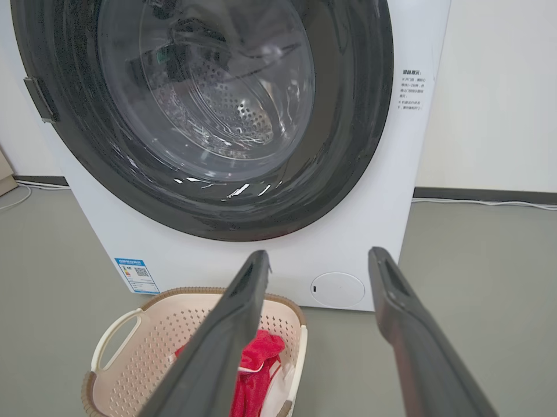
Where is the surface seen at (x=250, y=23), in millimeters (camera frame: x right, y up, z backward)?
(-37, 256, -415)

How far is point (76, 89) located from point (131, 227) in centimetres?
26.1

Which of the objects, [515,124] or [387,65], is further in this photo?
[515,124]

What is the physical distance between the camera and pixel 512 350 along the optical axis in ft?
1.665

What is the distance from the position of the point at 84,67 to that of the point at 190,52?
0.159 metres

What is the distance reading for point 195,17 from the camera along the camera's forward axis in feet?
1.421

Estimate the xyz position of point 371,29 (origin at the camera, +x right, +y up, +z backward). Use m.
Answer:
(0.109, 0.213, -0.336)

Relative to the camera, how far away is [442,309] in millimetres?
622

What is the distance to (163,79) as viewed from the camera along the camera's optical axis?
492mm

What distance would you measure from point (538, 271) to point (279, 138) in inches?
31.68

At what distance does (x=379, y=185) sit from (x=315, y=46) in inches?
8.69

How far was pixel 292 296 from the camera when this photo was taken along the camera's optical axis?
2.089 ft

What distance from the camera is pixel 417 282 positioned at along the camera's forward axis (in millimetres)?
705

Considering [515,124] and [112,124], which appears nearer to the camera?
[112,124]

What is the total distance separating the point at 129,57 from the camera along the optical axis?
47.3 cm

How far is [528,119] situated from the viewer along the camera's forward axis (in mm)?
864

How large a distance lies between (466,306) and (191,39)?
2.559ft

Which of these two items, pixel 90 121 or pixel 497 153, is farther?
pixel 497 153

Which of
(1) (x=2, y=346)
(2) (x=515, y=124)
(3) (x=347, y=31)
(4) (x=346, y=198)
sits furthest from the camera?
(2) (x=515, y=124)

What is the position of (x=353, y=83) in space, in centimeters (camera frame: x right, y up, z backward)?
(9.7, 16.3, -37.0)

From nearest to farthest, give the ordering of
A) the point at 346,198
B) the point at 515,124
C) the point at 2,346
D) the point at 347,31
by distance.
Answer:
the point at 347,31 → the point at 346,198 → the point at 2,346 → the point at 515,124

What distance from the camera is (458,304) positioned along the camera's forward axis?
62.8 centimetres

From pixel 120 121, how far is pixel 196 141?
121 millimetres
